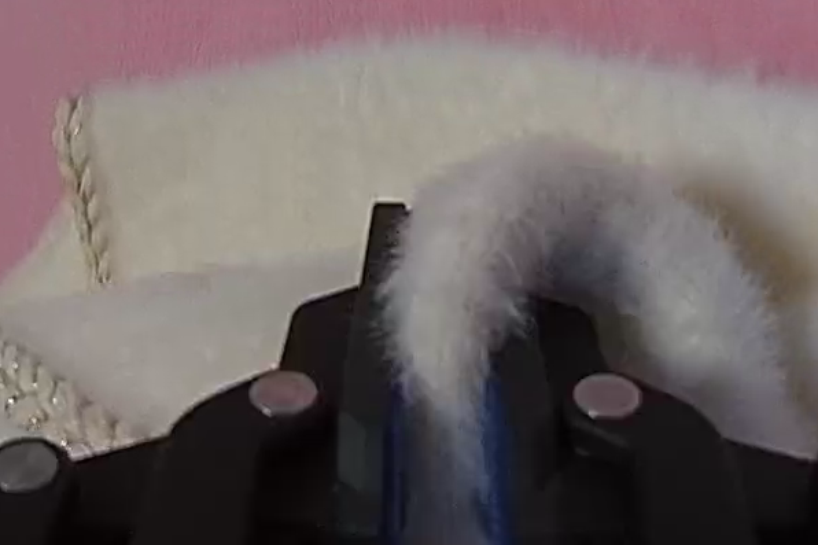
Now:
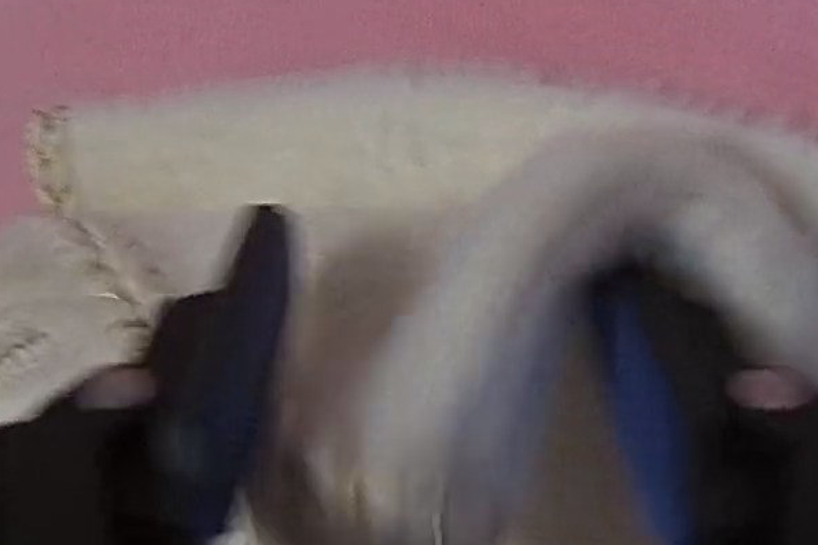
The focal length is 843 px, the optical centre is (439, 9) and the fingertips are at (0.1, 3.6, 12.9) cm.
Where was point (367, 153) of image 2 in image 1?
[341, 103]
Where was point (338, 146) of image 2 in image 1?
[319, 100]
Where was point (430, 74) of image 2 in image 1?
[400, 37]
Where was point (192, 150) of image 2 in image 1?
[199, 116]
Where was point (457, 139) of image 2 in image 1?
[417, 86]
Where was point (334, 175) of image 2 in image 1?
[314, 127]
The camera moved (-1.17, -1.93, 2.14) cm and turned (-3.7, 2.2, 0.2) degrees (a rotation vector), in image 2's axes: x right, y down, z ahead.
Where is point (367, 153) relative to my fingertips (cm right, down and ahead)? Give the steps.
Match in image 1: (341, 103)
Lens distortion: small
With the camera's turn undone = (341, 103) rotated by (3.7, -2.2, -0.2) degrees = (309, 49)
Parallax in y = 49 − 153 = -104 px
Pixels from centre = 49 − 9 = 40 px
Depth = (focal length × move down − pixels from centre × move ahead) / parallax = (843 × (-1.93) − 40 × 2.14) / (-104) = (-1626.99 − 85.6) / (-104) = -1712.59 / (-104) = 16.5 cm
Right of the camera = (x − centre x) × depth / focal length = (367 − 439) × 16.5 / 843 = -1.4 cm
Down from the camera = (y − centre y) × depth / focal length = (153 − 9) × 16.5 / 843 = 2.8 cm
From the fingertips = (right, down, depth) − fingertips = (-1.4, 2.8, 16.5) − (0.1, 3.6, 12.9) = (-1.5, -0.8, 3.6) cm
If I closed now, would that point be between the fingertips? no
